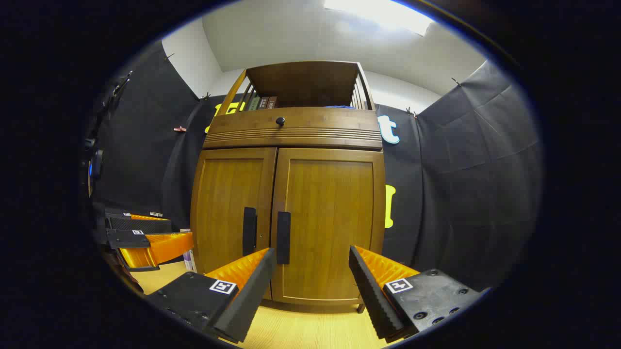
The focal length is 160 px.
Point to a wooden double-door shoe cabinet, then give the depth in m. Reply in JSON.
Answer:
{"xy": [290, 204], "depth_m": 0.362}

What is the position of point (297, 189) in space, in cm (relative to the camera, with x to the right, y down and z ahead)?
(-3.4, 3.0, 36.8)

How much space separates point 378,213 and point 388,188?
28.90 inches

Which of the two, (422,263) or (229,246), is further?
(422,263)

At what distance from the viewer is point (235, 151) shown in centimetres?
40.2

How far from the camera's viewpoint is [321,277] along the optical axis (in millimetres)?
312

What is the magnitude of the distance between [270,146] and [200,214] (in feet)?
1.01

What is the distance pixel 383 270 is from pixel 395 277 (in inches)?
0.59

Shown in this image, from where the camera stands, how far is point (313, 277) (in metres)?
0.32

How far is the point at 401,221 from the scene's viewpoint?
3.009ft

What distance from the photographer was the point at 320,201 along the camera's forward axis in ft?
1.17

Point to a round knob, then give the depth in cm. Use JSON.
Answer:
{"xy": [280, 120], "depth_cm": 39.9}

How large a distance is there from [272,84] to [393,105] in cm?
117.8

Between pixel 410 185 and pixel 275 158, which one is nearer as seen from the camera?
pixel 275 158

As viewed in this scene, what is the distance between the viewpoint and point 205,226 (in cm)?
35.3

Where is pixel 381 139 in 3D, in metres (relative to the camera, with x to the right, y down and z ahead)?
(0.191, -0.122, 0.385)

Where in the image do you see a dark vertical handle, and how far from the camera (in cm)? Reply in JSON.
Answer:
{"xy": [249, 231], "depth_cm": 31.3}

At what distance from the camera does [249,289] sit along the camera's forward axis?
71mm

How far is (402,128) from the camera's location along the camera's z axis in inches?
43.38
